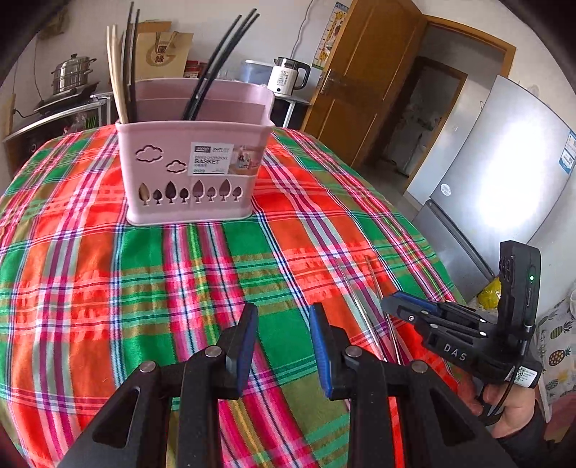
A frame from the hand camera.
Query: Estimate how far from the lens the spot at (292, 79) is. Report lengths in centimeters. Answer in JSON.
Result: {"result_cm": 93.4}
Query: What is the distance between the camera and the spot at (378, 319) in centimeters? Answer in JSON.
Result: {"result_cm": 20.7}
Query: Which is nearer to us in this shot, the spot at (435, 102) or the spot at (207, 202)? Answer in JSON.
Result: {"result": "spot at (207, 202)"}
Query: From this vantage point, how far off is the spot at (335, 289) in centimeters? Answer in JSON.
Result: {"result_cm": 21.6}
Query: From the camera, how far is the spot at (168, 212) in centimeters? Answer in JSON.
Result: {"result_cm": 20.4}
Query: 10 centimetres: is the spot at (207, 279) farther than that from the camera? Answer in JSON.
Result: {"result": true}
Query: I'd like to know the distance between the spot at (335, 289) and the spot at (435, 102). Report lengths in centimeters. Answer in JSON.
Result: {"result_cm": 389.3}
